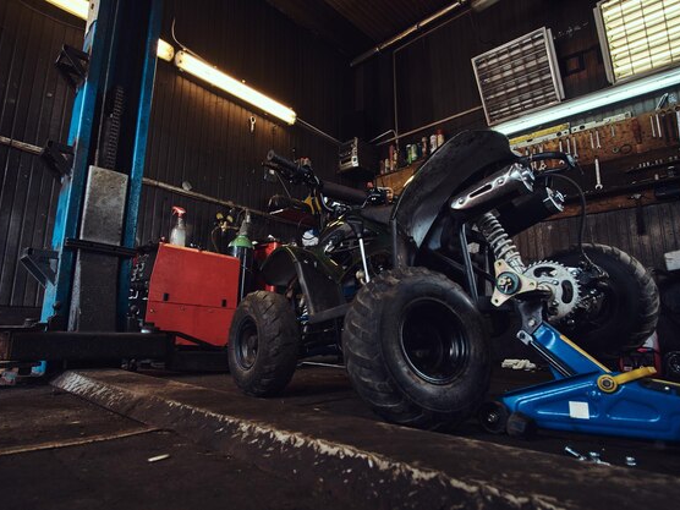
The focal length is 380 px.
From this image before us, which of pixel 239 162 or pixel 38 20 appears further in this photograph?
pixel 239 162

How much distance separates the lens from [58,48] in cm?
417

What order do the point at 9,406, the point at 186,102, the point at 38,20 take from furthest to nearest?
the point at 186,102
the point at 38,20
the point at 9,406

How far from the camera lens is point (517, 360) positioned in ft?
13.8

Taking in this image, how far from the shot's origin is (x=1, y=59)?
3.75 m

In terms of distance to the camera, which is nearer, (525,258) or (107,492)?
(107,492)

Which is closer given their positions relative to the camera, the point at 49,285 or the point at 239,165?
the point at 49,285

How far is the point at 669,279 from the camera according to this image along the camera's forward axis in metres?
4.04

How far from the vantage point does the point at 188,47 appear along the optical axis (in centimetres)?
526

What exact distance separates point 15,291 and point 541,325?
444cm

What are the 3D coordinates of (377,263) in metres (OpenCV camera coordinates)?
(0.20, 0.05, 2.04)

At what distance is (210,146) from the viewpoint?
5.38m

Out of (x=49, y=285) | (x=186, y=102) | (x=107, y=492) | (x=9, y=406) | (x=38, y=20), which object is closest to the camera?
(x=107, y=492)

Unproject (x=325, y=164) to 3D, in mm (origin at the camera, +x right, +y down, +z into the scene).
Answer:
(-273, -1705, 7194)

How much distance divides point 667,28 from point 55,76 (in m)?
6.84

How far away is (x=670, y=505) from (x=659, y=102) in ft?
18.4

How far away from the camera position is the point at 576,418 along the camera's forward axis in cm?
114

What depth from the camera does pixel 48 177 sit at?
12.9ft

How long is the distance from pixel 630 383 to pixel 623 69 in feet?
16.9

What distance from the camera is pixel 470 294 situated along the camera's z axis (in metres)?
1.54

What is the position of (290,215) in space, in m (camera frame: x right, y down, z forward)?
(-0.77, -0.61, 5.90)

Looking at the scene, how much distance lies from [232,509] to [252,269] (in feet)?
12.5

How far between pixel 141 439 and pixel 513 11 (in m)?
7.34
